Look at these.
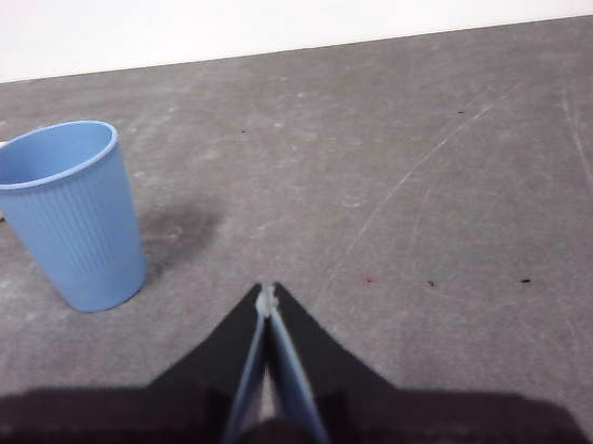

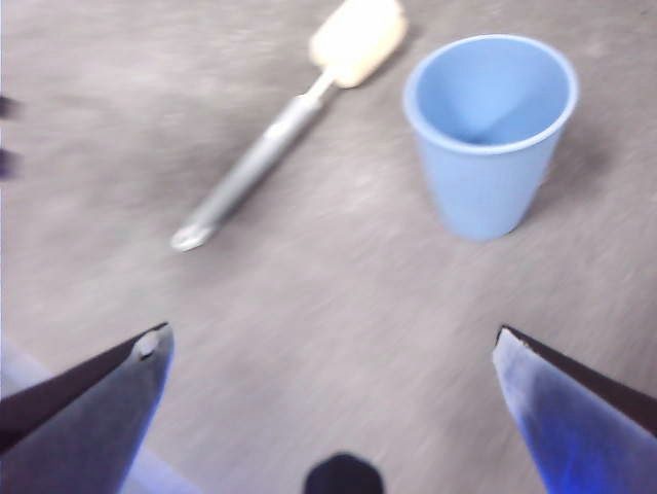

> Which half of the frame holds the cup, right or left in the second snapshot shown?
right
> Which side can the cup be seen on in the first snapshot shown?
left
